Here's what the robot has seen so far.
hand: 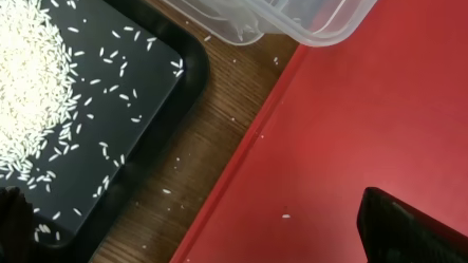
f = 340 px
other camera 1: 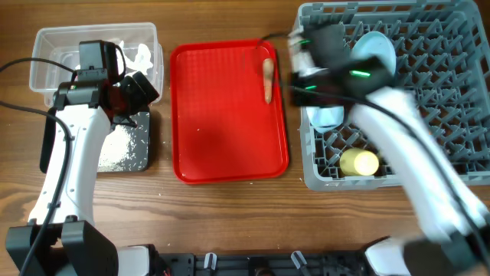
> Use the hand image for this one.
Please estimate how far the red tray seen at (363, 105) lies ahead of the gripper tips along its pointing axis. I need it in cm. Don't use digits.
Seventeen centimetres.
